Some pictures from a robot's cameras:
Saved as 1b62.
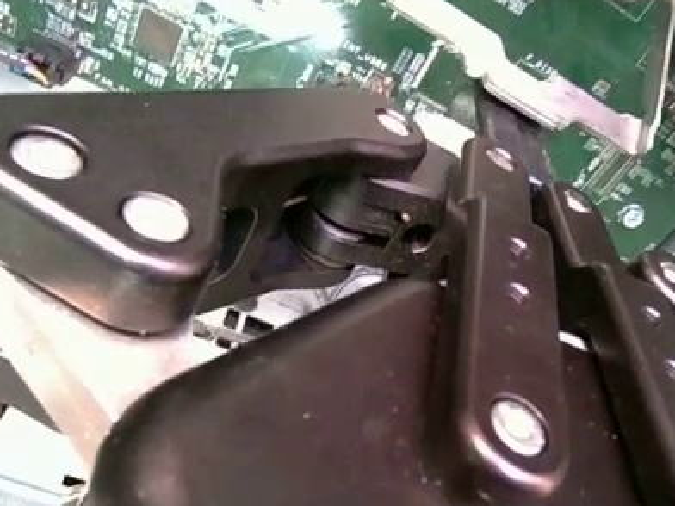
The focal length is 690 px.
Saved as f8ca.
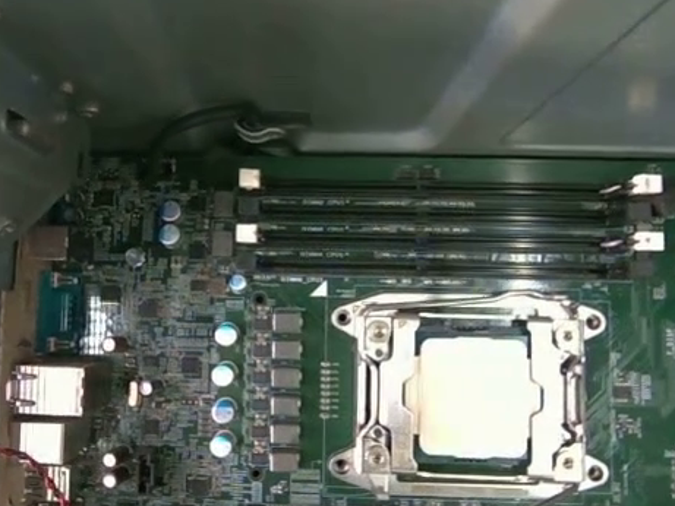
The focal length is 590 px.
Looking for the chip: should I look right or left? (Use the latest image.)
right
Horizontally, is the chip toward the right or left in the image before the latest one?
left
